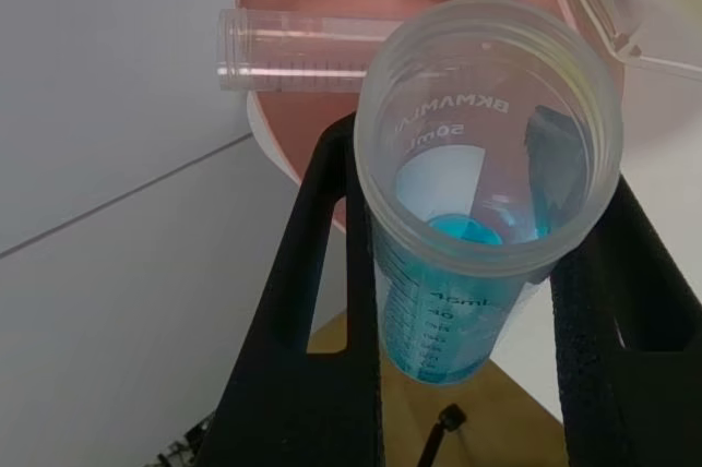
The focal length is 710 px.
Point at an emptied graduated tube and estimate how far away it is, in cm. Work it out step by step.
Position in the image: (289, 52)
Edges: (306, 91), (310, 16)
Span in the image = sqrt((310 - 306)^2 + (91 - 16)^2) = 75 px
Physical span: about 2.7 cm
Distance = focal length * physical span / span in the image = 710 * 2.7 / 75 = 25.6 cm
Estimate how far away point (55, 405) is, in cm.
48.1
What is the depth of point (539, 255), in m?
0.089
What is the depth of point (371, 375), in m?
0.077
